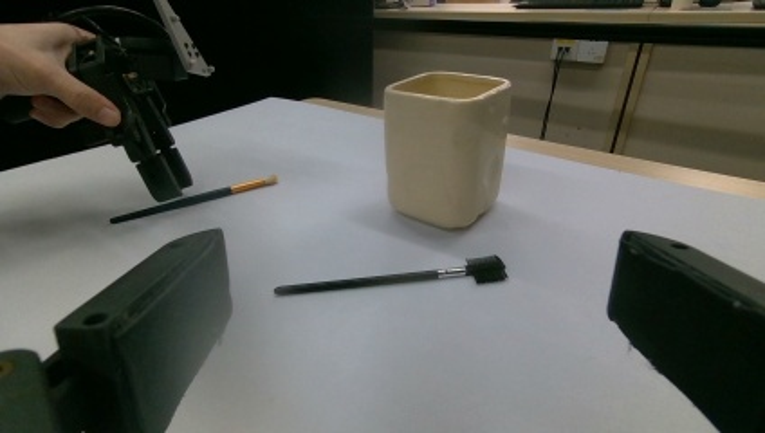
[request] Longest side of the cup — how long?
[reply] Approximately 13.8 cm.
[request] I'd like to know the width of the cup.
[reply] Roughly 9.5 cm.
[request] Distance of the brush at 484,267 from the lens?
[reply] Its depth is about 27.9 cm.
[request] What depth does the camera see the cup at?
[reply] 27.0 cm or so.
